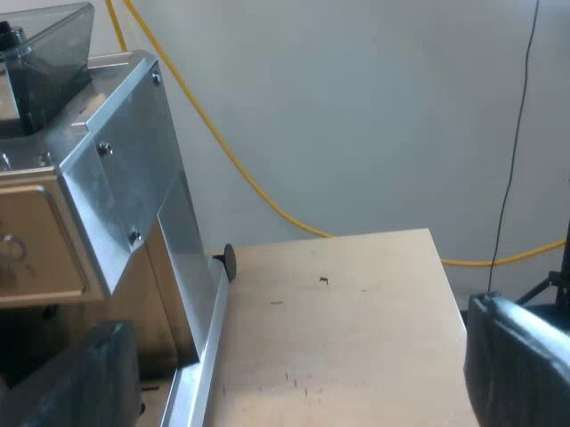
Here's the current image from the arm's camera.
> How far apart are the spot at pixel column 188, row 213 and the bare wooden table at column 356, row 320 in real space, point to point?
~23.9 cm
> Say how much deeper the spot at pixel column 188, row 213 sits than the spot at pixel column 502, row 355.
~47.3 cm
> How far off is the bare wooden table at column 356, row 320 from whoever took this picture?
~65.0 cm
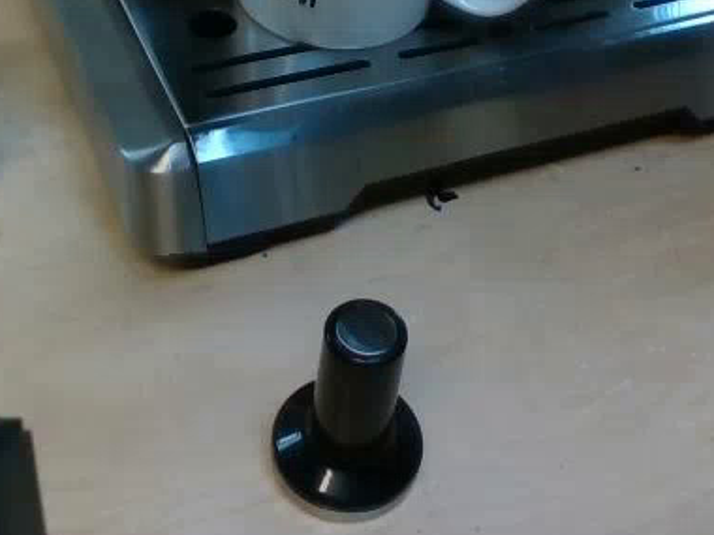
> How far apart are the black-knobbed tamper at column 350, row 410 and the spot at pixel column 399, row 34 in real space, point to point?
~16.5 cm
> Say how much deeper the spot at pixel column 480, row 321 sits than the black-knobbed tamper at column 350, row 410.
~8.4 cm
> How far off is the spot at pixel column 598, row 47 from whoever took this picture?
~45.2 cm
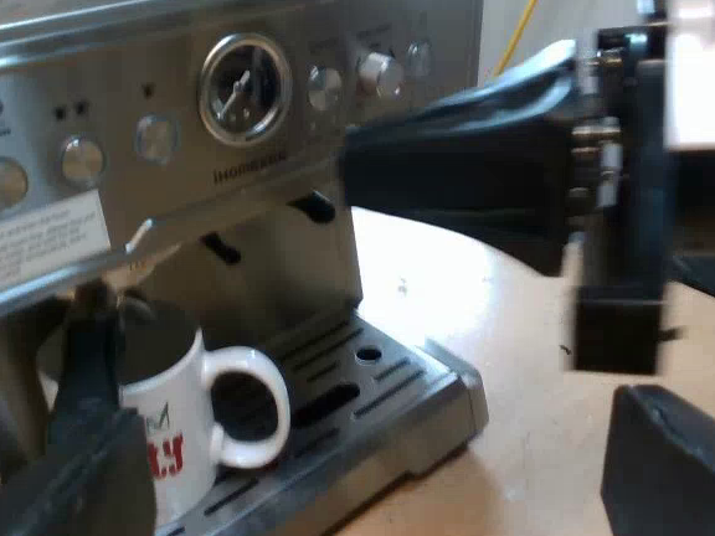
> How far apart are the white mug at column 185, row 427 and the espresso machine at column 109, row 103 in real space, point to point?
~17.8 cm
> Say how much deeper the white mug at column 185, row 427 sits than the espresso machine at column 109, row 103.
~11.0 cm
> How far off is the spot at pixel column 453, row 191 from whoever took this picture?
~21.3 cm
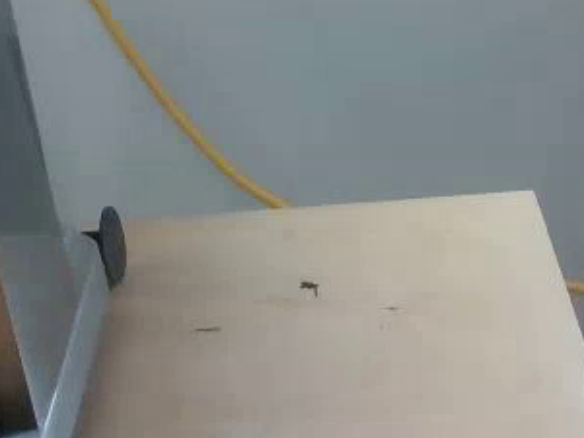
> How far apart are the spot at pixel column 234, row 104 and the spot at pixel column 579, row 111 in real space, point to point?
~35.1 cm
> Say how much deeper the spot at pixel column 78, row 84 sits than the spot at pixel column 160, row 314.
~50.4 cm
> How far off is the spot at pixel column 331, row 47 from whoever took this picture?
~119.7 cm
